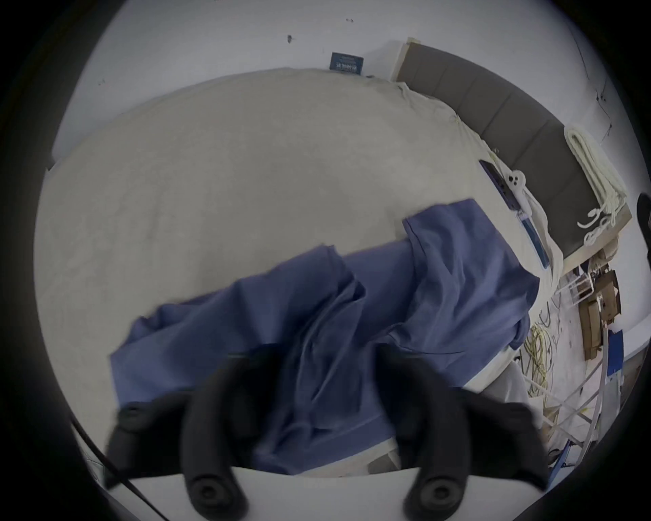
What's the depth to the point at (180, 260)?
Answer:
approx. 14.2 cm
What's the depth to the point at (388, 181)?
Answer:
approx. 23.3 cm
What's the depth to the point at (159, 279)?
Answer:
approx. 13.0 cm
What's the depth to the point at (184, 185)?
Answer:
approx. 17.6 cm
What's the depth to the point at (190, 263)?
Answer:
approx. 14.3 cm
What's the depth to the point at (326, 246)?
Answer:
approx. 17.4 cm
